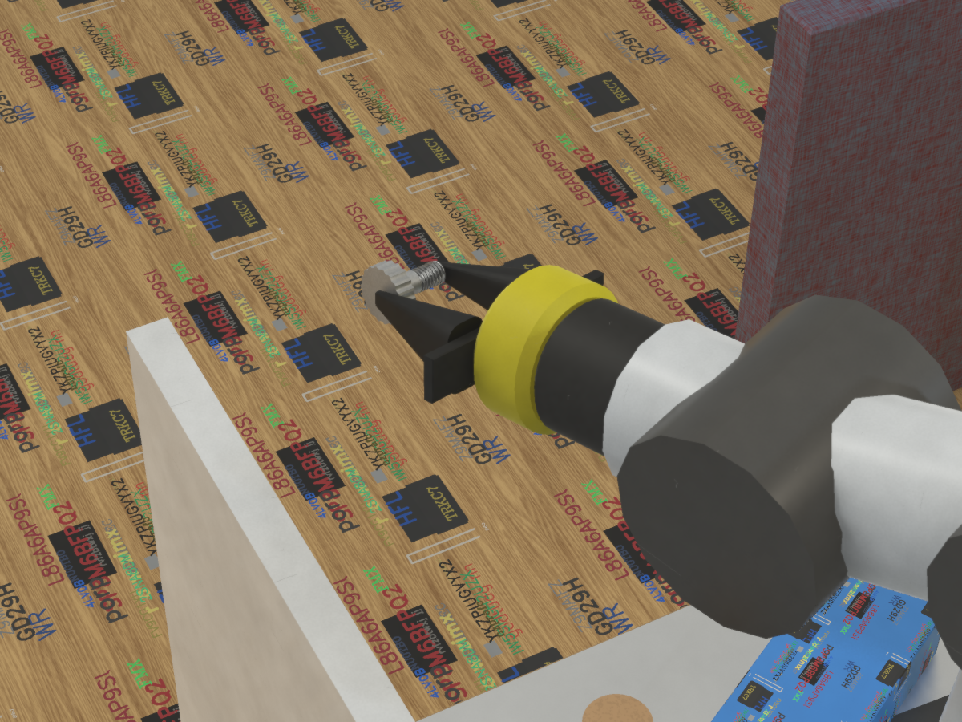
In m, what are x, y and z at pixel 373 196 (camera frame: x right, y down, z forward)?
(-0.145, -0.224, 2.989)

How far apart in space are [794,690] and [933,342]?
1.461 metres

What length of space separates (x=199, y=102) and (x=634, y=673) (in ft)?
6.431

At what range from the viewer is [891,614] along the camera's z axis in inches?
50.69

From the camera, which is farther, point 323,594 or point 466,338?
point 466,338

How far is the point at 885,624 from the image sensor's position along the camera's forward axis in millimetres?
1282

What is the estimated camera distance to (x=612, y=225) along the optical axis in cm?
295.4

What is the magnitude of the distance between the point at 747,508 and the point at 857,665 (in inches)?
17.39

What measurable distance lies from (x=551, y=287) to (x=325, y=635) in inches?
7.62

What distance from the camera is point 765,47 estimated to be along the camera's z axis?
323.4 cm

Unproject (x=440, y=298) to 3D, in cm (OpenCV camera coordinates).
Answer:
(-5.2, -8.0, 285.0)

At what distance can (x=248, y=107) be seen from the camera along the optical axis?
311.8 centimetres

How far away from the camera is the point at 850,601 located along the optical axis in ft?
4.246

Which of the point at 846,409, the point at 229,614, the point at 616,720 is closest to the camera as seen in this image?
the point at 846,409

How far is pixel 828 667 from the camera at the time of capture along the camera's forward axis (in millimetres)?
1260

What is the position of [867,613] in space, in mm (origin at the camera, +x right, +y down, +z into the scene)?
(226, 147, 1288)

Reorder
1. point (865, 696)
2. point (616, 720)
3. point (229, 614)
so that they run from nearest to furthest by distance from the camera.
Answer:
point (616, 720) → point (229, 614) → point (865, 696)

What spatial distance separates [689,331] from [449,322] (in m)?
0.112

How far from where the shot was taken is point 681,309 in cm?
284.3

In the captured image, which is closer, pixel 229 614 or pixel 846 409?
pixel 846 409

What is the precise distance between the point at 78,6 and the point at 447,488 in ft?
3.600

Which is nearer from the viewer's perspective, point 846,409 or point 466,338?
point 846,409

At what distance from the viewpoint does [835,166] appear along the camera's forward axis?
232.9 centimetres
